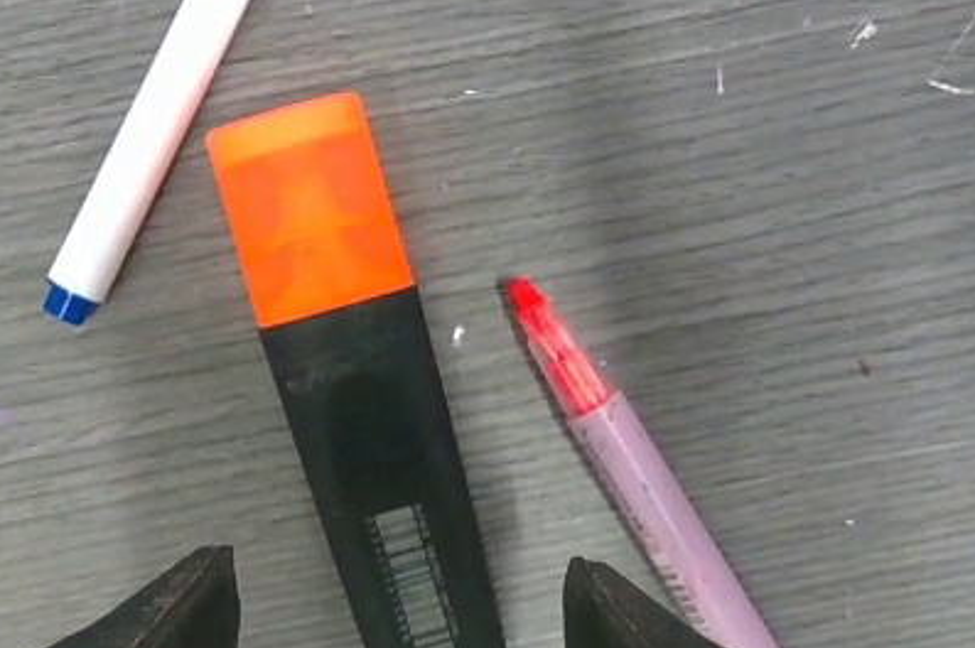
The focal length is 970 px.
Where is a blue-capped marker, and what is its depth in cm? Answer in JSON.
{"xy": [141, 155], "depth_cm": 15.8}
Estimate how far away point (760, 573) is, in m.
0.181
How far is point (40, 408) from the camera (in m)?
0.174
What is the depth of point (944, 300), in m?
0.173
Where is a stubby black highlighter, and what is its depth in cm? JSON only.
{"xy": [330, 283], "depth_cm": 15.5}
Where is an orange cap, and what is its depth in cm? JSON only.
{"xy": [298, 168], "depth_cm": 15.1}
